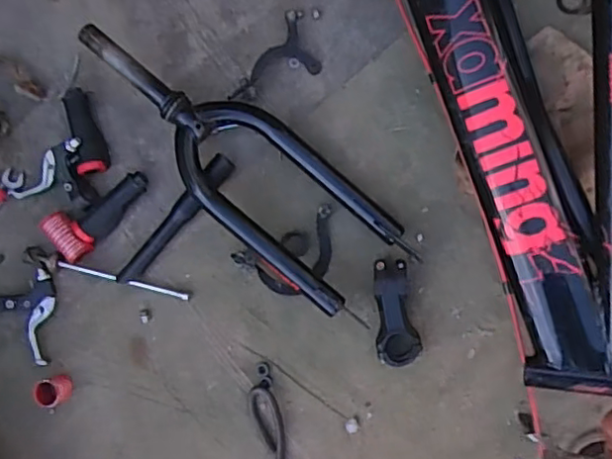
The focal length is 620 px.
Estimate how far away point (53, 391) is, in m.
0.741
